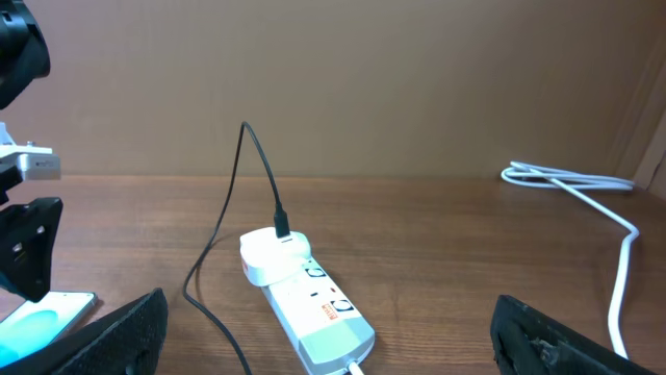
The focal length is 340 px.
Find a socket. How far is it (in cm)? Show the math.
Position in the image: (323, 313)
Edge pixels: (277, 318), (333, 282)
Size in pixels = √((333 - 277)² + (318 - 282)²) = 67 px
Actual size ≈ 6.5 cm
Depth = focal length · actual size / size in pixels = 340 · 6.5 / 67 = 33.0 cm
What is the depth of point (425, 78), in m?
0.57
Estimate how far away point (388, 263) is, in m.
0.41
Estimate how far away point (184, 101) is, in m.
0.60
